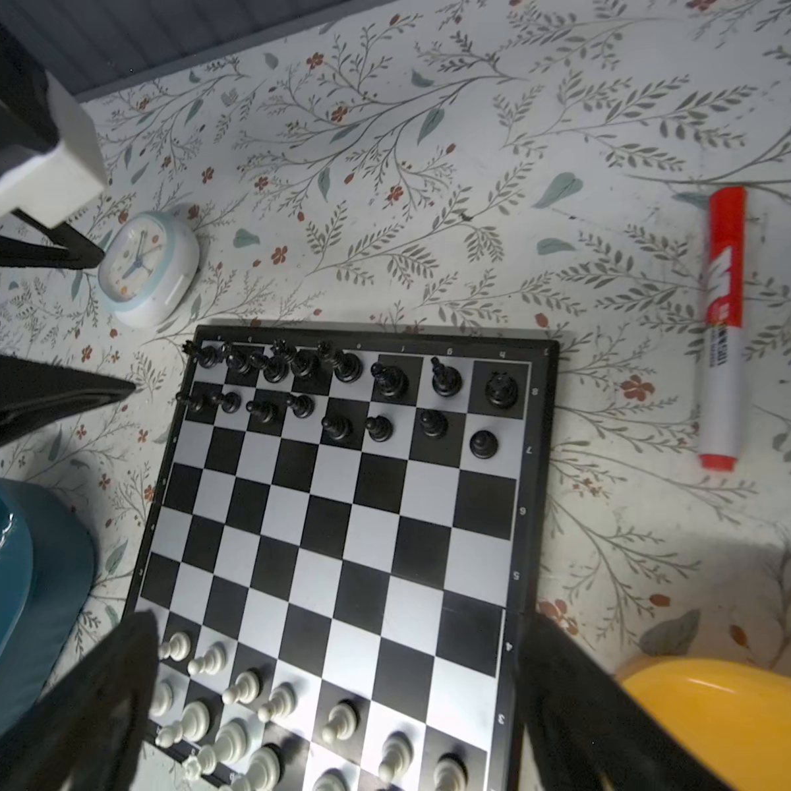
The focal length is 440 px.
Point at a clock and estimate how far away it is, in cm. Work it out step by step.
Pixel: (147, 267)
Edges: (120, 322), (173, 216)
Size in the image = √((173 - 120)² + (322 - 216)²) = 119 px
Physical size ≈ 10.2 cm
Depth = focal length · physical size / size in the image = 440 · 10.2 / 119 = 37.7 cm
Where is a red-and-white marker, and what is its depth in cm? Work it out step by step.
Pixel: (727, 207)
Edges: (719, 470), (730, 188)
Size in the image = √((730 - 719)² + (470 - 188)²) = 282 px
Physical size ≈ 14.4 cm
Depth = focal length · physical size / size in the image = 440 · 14.4 / 282 = 22.5 cm
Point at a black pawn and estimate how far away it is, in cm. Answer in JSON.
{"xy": [481, 440], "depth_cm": 24.3}
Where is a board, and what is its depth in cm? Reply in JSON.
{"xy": [345, 558], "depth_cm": 27.7}
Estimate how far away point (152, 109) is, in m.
0.522
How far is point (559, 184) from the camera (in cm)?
29.7
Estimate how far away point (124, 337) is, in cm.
44.2
